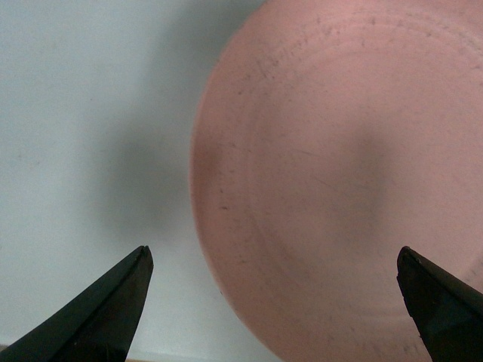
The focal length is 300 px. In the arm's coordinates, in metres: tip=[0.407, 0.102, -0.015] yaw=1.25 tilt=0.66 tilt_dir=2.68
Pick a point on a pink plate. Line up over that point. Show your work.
Pink plate: at (337, 150)
Spot straight below the gripper: (245, 240)
Offset right in the picture: about 0.053 m
Offset up in the picture: about 0.051 m
Picture right, in the arm's axes = (cos(yaw), sin(yaw)) = (cos(1.25), sin(1.25)) = (0.315, 0.949)
Picture up, in the arm's axes = (-sin(yaw), cos(yaw)) = (-0.949, 0.315)
Move = offset right * picture right + offset up * picture up = 0.053 * (0.315, 0.949) + 0.051 * (-0.949, 0.315) = (-0.032, 0.066) m
Goal = tip + move = (0.407, 0.102) + (-0.032, 0.066) = (0.375, 0.168) m
Distance to move = sqrt((-0.032)^2 + 0.066^2) = 0.073 m
Lined up before moving (within 0.02 m)? 0.073 >= 0.02, so no
